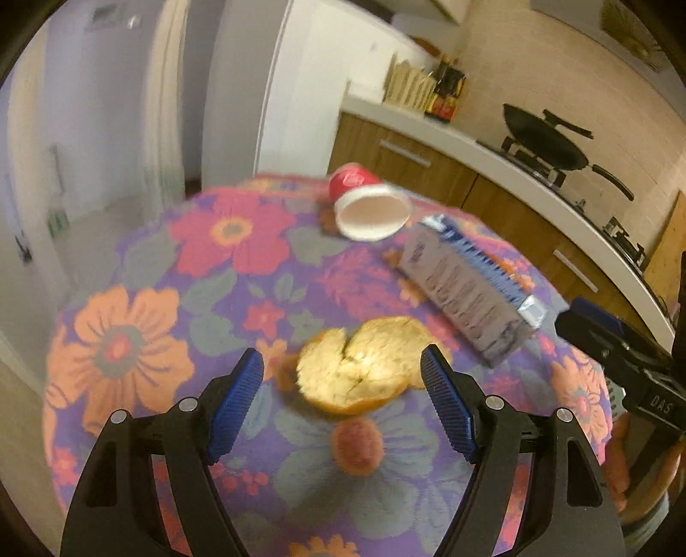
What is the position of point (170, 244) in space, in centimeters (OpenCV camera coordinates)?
(-15.8, -3.6, 20.3)

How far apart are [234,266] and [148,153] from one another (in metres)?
0.691

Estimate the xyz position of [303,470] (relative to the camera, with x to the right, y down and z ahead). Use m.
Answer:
(-0.021, 0.098, 0.113)

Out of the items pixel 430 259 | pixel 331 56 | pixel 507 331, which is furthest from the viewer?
pixel 331 56

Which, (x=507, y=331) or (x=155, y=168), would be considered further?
(x=155, y=168)

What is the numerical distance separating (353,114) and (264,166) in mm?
274

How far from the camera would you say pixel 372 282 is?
0.742 ft

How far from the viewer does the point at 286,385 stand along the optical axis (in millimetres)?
146

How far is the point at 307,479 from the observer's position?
109 millimetres

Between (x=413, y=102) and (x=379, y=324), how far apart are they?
80.0 centimetres

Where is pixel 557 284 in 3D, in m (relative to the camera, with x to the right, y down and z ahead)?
(0.475, 0.002, 0.444)

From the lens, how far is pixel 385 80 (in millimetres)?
623

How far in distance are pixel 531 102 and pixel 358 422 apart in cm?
117.8

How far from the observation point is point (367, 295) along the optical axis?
0.703 ft

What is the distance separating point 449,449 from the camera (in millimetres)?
134

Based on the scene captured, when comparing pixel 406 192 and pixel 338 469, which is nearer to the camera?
pixel 338 469

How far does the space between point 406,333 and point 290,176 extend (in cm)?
28.5

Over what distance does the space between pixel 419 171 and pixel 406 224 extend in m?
0.327

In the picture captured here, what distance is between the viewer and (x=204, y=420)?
6.6 centimetres

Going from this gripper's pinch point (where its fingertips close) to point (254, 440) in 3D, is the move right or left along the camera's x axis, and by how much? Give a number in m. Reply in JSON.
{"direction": "left", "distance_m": 0.047}

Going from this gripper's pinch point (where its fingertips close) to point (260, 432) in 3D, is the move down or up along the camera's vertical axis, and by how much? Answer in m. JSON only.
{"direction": "down", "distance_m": 0.046}

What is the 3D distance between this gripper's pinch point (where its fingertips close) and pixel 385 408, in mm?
53

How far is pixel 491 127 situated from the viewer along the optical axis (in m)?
0.803

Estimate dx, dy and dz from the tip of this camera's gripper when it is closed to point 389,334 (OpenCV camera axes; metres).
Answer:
(0.028, -0.004, 0.024)

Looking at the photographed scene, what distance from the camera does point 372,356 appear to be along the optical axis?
0.500 feet

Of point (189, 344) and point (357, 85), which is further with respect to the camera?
point (357, 85)

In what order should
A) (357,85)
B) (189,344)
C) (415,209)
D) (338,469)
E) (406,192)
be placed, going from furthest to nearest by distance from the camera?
(357,85)
(406,192)
(415,209)
(189,344)
(338,469)
